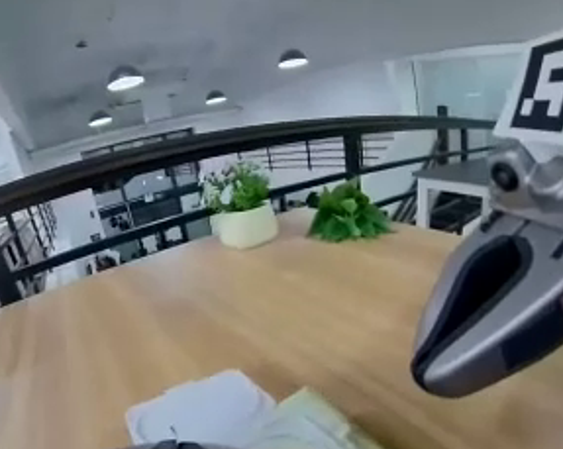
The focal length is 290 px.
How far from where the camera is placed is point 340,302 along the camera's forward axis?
0.399m

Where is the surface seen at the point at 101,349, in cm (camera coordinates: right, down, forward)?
(-22.1, 15.5, 30.1)

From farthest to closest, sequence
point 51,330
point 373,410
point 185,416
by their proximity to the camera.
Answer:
point 51,330 > point 373,410 > point 185,416

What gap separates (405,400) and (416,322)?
0.128 m

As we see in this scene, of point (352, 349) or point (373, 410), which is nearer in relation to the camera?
point (373, 410)

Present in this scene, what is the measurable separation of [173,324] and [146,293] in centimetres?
12.9

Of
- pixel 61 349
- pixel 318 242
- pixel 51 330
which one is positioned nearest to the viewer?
pixel 61 349

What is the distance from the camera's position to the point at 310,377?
0.875 ft

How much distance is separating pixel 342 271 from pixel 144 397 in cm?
35.6

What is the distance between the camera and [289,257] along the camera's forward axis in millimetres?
565

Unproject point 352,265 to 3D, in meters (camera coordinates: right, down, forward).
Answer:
(0.118, 0.065, 0.515)

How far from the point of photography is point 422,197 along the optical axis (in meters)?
1.494

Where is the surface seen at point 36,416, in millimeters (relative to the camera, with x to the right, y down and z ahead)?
(-236, 190, 185)

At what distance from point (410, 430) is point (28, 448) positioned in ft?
1.101

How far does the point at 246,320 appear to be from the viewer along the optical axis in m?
0.365

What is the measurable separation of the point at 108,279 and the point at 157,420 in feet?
1.531

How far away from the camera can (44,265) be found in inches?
25.37

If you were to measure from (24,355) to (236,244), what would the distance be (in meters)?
0.468

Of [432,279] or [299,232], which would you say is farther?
[299,232]

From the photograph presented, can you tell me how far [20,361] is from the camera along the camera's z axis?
26.6cm

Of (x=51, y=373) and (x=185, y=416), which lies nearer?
(x=185, y=416)

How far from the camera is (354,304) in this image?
39.2 centimetres

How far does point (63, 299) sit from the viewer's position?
45.2cm
